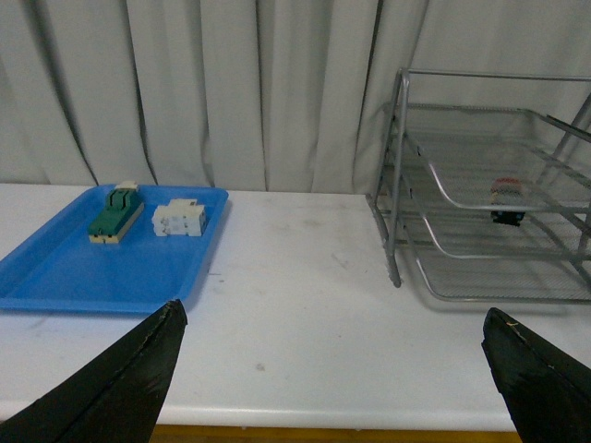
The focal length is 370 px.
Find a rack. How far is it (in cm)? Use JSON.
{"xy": [397, 185], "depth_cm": 52.3}
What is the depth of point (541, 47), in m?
0.591
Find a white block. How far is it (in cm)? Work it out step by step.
Location: (177, 219)
Opposite edges: (152, 217), (206, 217)
Size in pixels = 206 - 152 = 54 px
Physical size ≈ 8.4 cm
Depth = focal length · physical size / size in pixels = 370 · 8.4 / 54 = 57.6 cm
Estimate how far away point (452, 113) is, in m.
0.641
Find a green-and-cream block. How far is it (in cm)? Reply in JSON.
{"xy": [115, 217], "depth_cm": 60.4}
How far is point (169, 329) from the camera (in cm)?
8.9
